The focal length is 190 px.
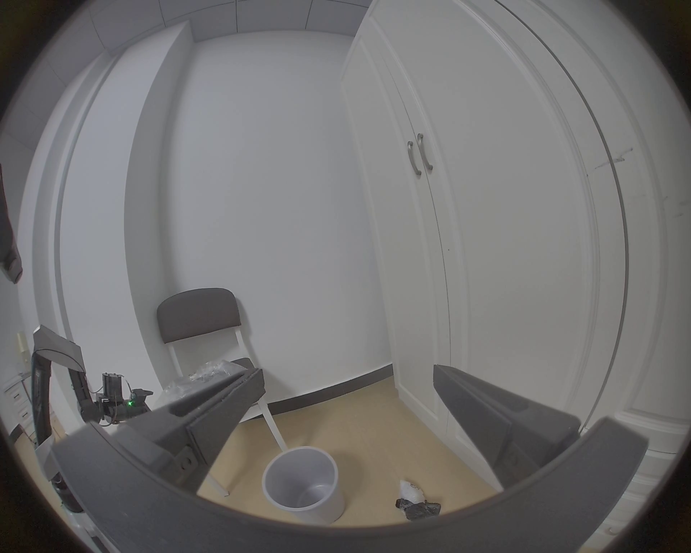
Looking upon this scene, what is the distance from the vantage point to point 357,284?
1.040 metres

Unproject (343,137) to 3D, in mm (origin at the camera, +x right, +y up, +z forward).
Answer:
(-10, 860, 974)

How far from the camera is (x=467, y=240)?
14.71 inches

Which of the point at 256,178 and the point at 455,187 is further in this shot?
the point at 256,178

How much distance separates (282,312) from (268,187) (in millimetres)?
655

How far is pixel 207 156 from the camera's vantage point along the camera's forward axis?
0.747 meters

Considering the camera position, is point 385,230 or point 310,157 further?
point 310,157

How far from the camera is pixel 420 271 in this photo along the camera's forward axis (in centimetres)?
55.8

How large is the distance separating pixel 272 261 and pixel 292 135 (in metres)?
0.737

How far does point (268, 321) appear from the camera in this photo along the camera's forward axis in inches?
35.42

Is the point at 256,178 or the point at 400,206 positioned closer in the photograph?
the point at 400,206

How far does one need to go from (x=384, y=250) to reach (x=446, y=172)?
40.9 centimetres

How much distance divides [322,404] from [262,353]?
476 millimetres

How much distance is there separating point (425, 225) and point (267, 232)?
0.738 metres

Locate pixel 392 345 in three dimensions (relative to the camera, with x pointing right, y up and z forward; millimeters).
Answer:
(228, -324, 840)

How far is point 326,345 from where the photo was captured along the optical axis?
1002 mm

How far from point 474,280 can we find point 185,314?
1065 millimetres

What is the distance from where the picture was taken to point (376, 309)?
1087 millimetres

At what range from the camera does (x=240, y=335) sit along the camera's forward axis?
32.04 inches

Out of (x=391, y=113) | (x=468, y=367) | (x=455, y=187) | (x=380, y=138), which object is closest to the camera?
(x=455, y=187)

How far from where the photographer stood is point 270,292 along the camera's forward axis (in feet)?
2.945

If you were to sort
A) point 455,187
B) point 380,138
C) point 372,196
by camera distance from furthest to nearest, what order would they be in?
point 372,196
point 380,138
point 455,187

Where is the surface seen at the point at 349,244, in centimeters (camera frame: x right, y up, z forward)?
(2.7, 17.9, 101.7)
